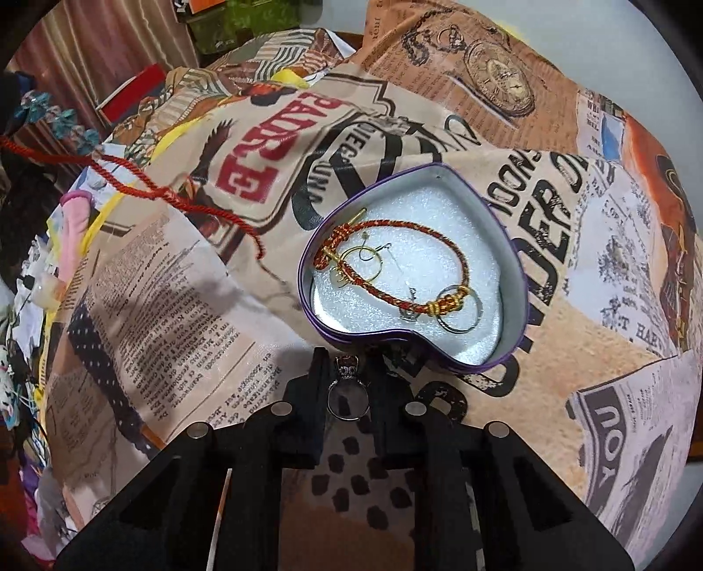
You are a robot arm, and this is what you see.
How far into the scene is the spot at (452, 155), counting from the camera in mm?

About 146 mm

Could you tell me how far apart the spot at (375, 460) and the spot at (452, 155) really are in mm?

About 175 mm

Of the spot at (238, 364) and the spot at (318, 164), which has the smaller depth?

The spot at (238, 364)

